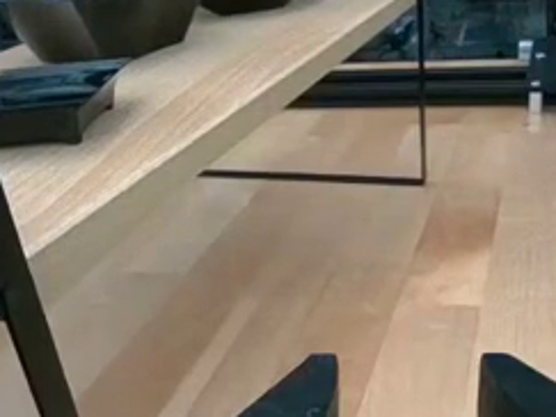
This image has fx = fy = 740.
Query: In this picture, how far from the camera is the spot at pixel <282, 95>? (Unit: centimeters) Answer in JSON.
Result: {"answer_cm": 31.6}
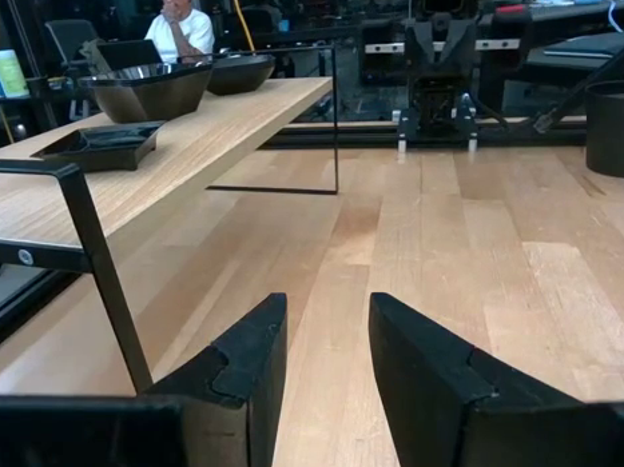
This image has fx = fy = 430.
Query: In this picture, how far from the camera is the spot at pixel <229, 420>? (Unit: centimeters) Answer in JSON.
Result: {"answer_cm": 4.5}
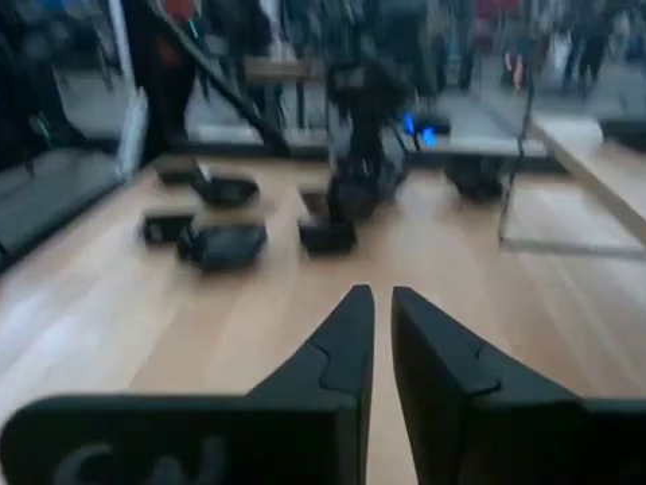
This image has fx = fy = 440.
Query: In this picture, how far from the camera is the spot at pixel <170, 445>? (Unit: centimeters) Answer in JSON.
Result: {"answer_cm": 3.6}
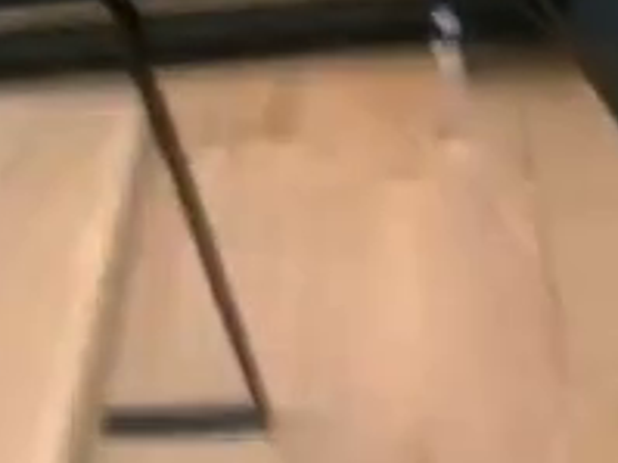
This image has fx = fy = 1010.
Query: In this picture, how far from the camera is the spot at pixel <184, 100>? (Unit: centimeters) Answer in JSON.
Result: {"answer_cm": 47.0}
